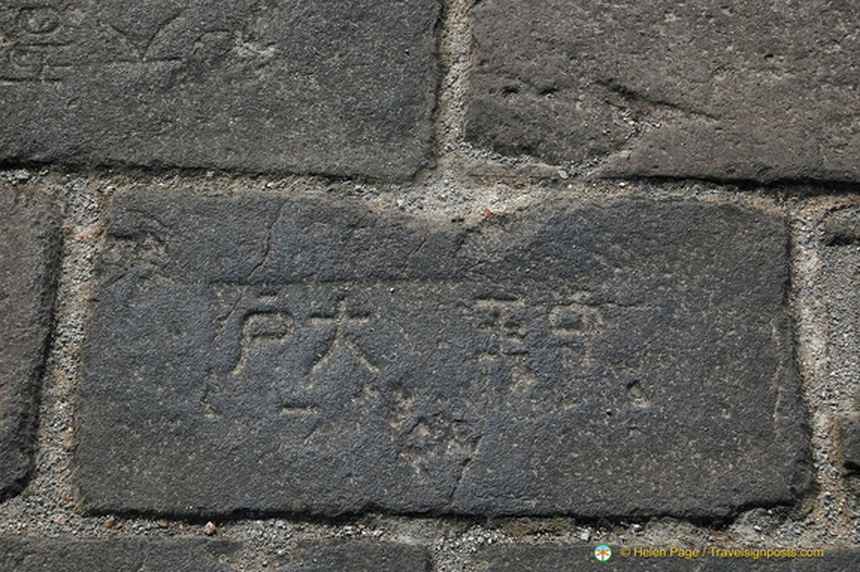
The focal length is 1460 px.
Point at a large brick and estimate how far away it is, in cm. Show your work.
Position in the image: (441, 359)
Opposite edges: (88, 359), (793, 365)
Size in pixels = sqrt((793 - 88)**2 + (365 - 359)**2) = 705 px
Real size ~ 38.5 cm
Distance from the camera = focal length * real size / size in pixels = 1460 * 38.5 / 705 = 79.7 cm
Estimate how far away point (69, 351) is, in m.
0.81
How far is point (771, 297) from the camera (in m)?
0.80
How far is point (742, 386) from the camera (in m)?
0.79
